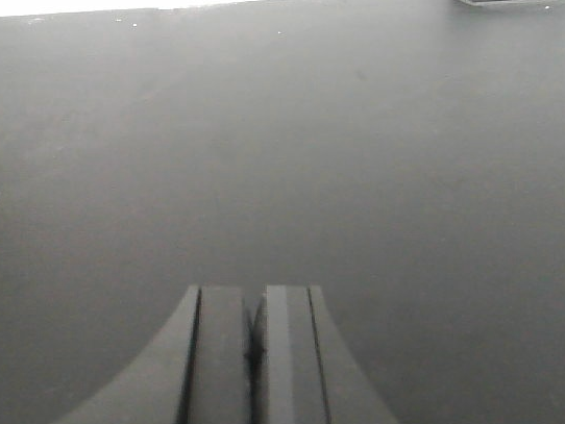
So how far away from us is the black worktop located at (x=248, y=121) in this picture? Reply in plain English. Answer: Relative to the camera, the black worktop located at (x=248, y=121) sits at a depth of 47.6 centimeters.
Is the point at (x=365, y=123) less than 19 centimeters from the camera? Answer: No.
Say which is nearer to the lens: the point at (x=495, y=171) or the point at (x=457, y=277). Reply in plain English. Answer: Checking the point at (x=495, y=171) against the point at (x=457, y=277), the one with less depth is the point at (x=457, y=277).
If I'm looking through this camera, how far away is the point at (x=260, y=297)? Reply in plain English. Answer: The point at (x=260, y=297) lies at roughly 33.2 centimeters from the camera.
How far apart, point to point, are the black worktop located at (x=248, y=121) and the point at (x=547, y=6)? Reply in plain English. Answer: A string stretched from the black worktop located at (x=248, y=121) to the point at (x=547, y=6) would measure 52.8 centimeters.
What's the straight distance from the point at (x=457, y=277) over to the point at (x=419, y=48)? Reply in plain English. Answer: The real-world distance between the point at (x=457, y=277) and the point at (x=419, y=48) is approximately 38.4 centimeters.
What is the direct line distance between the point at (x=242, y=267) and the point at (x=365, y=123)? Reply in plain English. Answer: The estimated distance from the point at (x=365, y=123) to the point at (x=242, y=267) is 20.6 centimeters.
